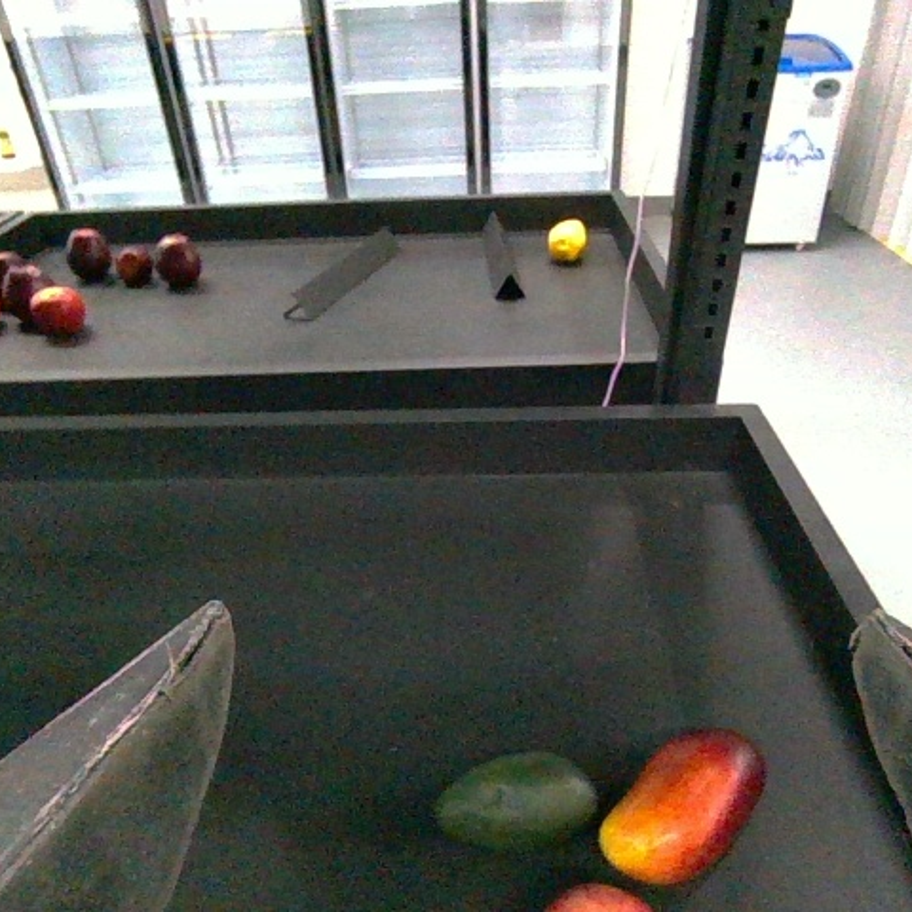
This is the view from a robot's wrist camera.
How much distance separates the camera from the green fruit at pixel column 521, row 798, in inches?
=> 18.1in
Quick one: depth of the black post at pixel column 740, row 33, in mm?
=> 616mm
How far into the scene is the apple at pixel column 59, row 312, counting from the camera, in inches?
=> 45.9in
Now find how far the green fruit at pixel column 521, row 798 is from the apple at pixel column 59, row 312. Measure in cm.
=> 107.3cm
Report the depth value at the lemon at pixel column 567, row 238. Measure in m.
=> 1.374m
